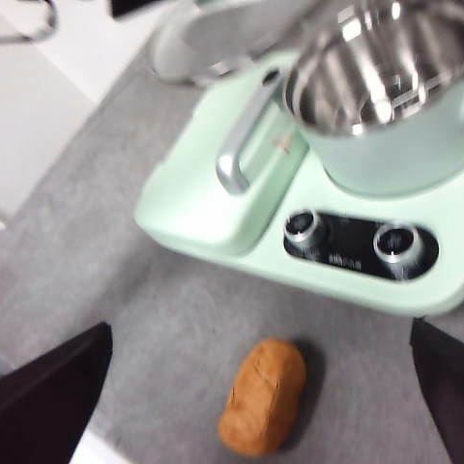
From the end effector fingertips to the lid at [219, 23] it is 0.35m.
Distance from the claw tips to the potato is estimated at 0.23m.
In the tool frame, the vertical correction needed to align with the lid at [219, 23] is 0.10m up.
